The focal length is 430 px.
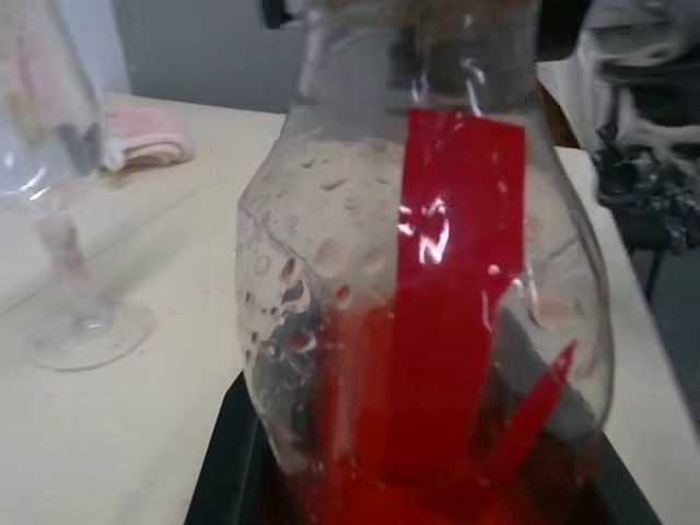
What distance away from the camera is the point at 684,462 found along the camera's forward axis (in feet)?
0.684

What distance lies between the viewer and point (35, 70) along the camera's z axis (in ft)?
0.576

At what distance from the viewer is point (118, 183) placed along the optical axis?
0.461 m

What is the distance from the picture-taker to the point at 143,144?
49.8cm

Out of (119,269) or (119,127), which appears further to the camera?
(119,127)

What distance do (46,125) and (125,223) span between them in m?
0.216

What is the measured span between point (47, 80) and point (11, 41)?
0.056 feet

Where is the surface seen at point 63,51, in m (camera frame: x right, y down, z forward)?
(-0.122, -0.091, 0.182)

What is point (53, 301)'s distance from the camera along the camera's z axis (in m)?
0.295

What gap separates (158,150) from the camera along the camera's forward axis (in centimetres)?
50.5

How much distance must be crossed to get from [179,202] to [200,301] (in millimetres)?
168

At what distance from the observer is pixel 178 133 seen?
52.4 centimetres

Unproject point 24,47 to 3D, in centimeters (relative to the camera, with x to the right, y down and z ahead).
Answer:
(-13.0, -8.7, 17.0)

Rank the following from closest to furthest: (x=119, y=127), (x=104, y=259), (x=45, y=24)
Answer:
(x=45, y=24) → (x=104, y=259) → (x=119, y=127)

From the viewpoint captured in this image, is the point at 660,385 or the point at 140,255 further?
the point at 140,255

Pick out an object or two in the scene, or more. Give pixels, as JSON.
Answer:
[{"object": "red label", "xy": [459, 296]}]

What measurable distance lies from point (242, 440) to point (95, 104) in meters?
0.205

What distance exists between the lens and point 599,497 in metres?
0.061
